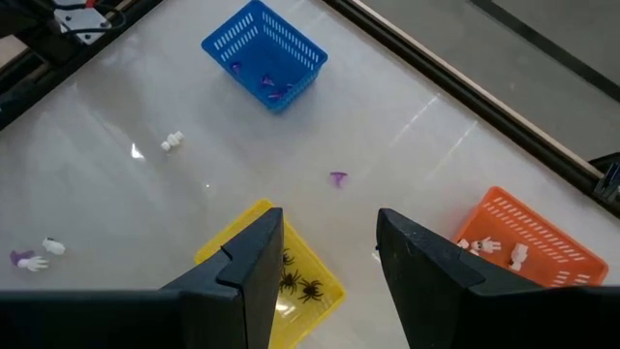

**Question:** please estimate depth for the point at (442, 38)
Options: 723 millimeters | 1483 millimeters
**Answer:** 1483 millimeters

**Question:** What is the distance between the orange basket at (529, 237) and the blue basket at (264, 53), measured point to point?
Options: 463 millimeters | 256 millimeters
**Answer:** 463 millimeters

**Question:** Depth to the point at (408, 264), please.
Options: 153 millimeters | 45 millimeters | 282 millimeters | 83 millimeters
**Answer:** 83 millimeters

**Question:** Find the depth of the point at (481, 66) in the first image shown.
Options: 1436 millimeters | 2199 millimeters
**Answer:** 1436 millimeters

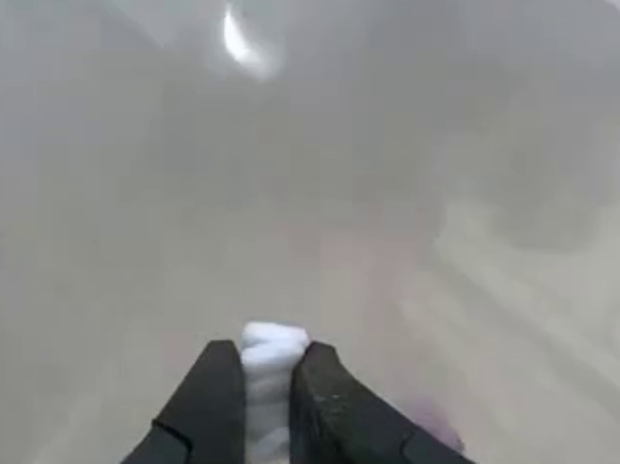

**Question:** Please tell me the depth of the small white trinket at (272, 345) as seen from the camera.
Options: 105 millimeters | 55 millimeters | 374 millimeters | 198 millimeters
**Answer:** 105 millimeters

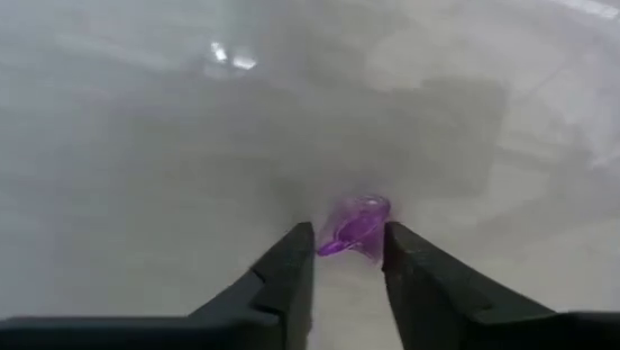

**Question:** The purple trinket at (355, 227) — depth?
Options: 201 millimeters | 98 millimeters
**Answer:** 98 millimeters

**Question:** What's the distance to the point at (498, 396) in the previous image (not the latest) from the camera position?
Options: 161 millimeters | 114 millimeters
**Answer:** 161 millimeters

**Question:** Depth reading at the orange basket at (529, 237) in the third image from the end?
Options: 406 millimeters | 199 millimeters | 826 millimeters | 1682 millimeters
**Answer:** 406 millimeters

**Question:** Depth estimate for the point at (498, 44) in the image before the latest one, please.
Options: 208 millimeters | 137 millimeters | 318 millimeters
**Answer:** 137 millimeters

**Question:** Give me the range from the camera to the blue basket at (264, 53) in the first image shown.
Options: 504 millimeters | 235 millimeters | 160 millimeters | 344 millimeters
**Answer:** 504 millimeters

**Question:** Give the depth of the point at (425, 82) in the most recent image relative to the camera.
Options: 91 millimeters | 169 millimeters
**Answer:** 91 millimeters

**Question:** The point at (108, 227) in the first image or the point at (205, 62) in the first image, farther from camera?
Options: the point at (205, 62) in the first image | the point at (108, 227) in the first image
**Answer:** the point at (205, 62) in the first image

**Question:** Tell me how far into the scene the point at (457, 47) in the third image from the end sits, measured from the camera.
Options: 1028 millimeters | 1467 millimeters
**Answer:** 1467 millimeters

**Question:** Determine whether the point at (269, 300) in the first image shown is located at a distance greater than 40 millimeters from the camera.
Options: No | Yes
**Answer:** Yes

